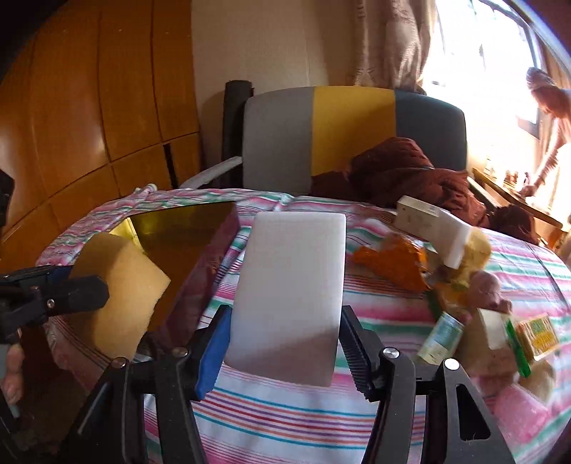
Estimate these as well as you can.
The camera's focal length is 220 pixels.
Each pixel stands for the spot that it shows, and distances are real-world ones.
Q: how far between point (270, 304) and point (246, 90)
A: Roughly 1.331 metres
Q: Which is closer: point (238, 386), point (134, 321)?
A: Point (134, 321)
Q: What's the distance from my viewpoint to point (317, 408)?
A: Roughly 0.146 metres
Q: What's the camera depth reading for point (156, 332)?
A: Roughly 0.152 metres
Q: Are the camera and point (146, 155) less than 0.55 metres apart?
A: No
